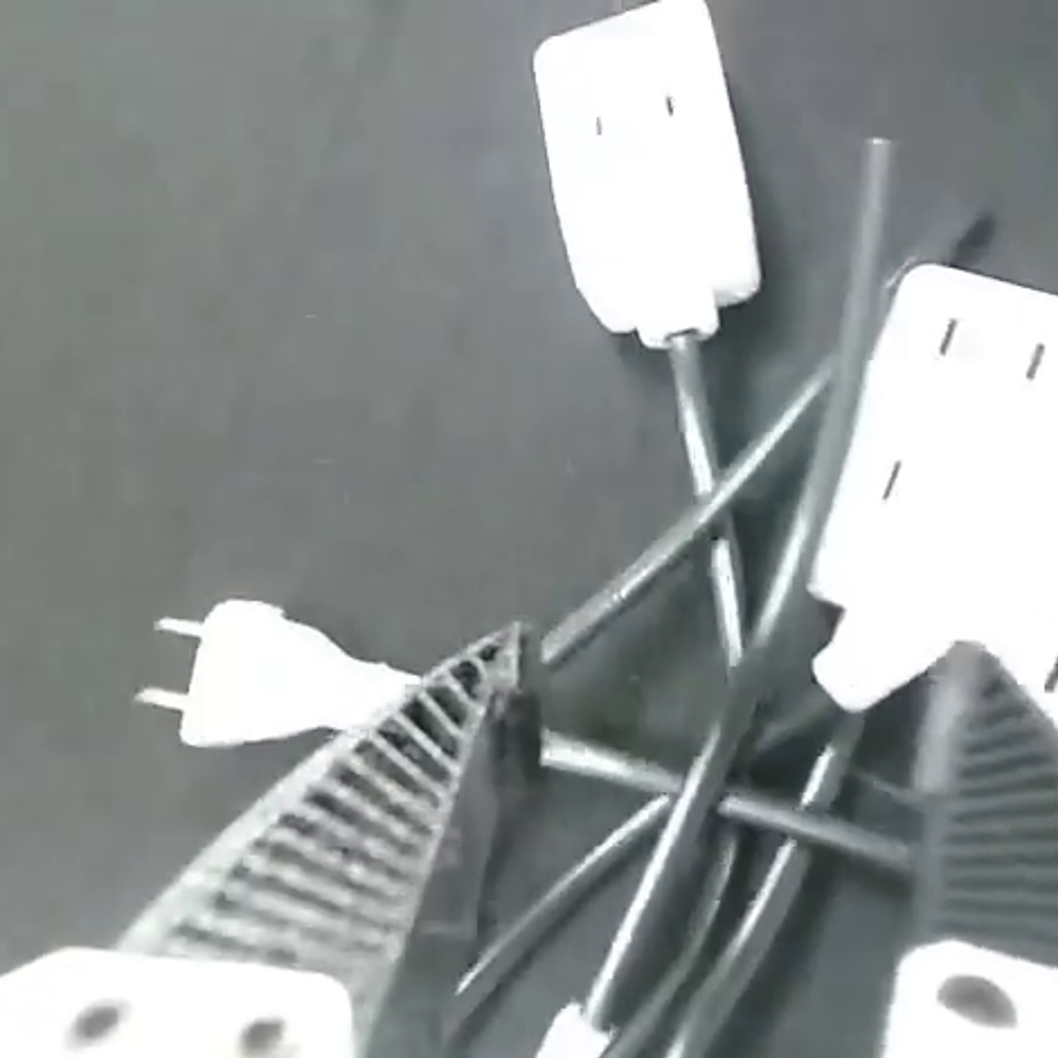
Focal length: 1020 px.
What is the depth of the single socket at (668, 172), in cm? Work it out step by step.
Actual size ~ 3.1 cm
Opposite edges: (555, 198), (742, 156)
Size in pixels = sqrt((742 - 555)**2 + (198 - 156)**2) = 192 px
Distance = focal length * actual size / size in pixels = 1020 * 3.1 / 192 = 16.5 cm
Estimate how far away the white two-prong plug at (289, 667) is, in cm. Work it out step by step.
Actual size ~ 2.3 cm
Opposite edges: (282, 610), (299, 735)
Size in pixels = sqrt((299 - 282)**2 + (735 - 610)**2) = 126 px
Distance = focal length * actual size / size in pixels = 1020 * 2.3 / 126 = 18.6 cm
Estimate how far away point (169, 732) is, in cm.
18.4
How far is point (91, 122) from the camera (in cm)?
21.8
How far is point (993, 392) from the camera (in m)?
0.143
